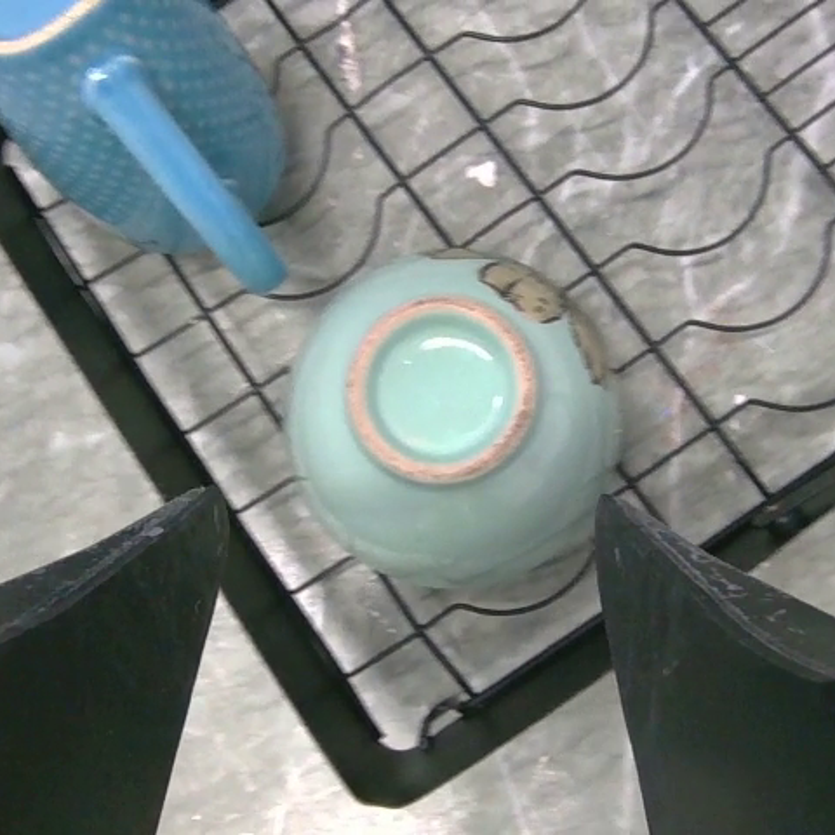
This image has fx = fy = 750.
estimated width of the mint-green bowl	99 millimeters
the mug @ x=120, y=87 distance from viewpoint	195 millimeters
